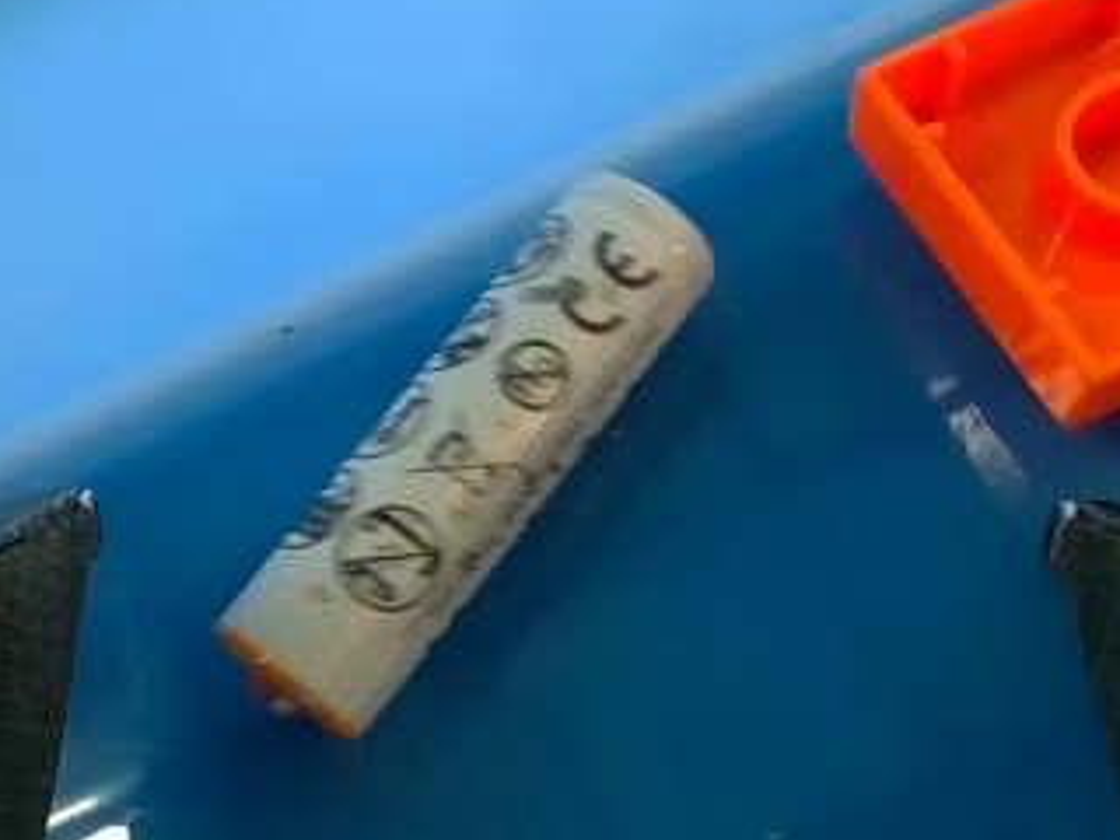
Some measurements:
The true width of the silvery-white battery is 0.014m.
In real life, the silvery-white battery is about 0.052m long.
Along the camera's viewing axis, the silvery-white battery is 0.110m out.
